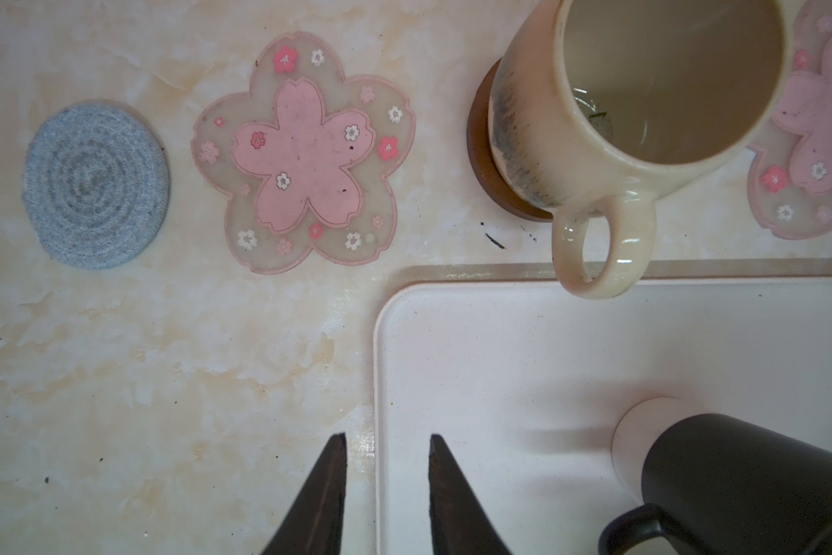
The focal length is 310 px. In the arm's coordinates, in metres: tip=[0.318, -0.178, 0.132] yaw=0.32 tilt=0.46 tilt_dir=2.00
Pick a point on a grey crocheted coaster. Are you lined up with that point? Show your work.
Grey crocheted coaster: at (93, 186)
Spot straight below the gripper: (392, 351)
Offset right in the image ≈ -0.210 m
Offset up in the image ≈ 0.107 m
Image right, in the arm's axes = (cos(yaw), sin(yaw)) = (cos(0.32), sin(0.32)) = (0.949, 0.315)
Image up, in the arm's axes = (-sin(yaw), cos(yaw)) = (-0.315, 0.949)
Move = offset right × image right + offset up × image up = -0.210 × (0.949, 0.315) + 0.107 × (-0.315, 0.949) = (-0.233, 0.035) m
Goal = tip + move = (0.318, -0.178) + (-0.233, 0.035) = (0.085, -0.143) m
Length of the move = √((-0.233)² + 0.035²) = 0.236 m
Lined up (within 0.02 m)? 0.236 ≥ 0.02, so no
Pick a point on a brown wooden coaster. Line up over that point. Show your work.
Brown wooden coaster: at (481, 163)
Spot straight below the gripper: (392, 351)
Offset right in the image ≈ 0.057 m
Offset up in the image ≈ 0.116 m
Image right, in the arm's axes = (cos(yaw), sin(yaw)) = (cos(0.32), sin(0.32)) = (0.949, 0.315)
Image up, in the arm's axes = (-sin(yaw), cos(yaw)) = (-0.315, 0.949)
Move = offset right × image right + offset up × image up = 0.057 × (0.949, 0.315) + 0.116 × (-0.315, 0.949) = (0.018, 0.128) m
Goal = tip + move = (0.318, -0.178) + (0.018, 0.128) = (0.336, -0.050) m
Length of the move = √(0.018² + 0.128²) = 0.129 m
Lined up already (within 0.02 m)? 0.129 ≥ 0.02, so no
